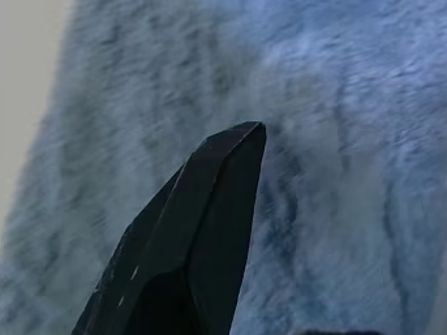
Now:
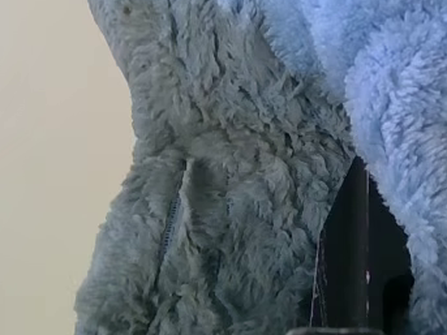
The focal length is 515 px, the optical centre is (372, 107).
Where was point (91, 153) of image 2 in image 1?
out of view
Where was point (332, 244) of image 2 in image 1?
on the gripper
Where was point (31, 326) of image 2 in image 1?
out of view
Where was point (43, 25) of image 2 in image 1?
out of view
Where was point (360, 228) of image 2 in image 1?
on the gripper
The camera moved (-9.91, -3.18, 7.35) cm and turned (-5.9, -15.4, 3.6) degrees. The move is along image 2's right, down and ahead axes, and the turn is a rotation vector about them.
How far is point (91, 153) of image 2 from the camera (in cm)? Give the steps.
Same point in image 1: out of view, so can't triangulate
Depth ≈ 17.2 cm
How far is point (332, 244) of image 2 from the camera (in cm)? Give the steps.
Same point in image 1: it moves with the camera, so can't triangulate
Depth ≈ 8.6 cm
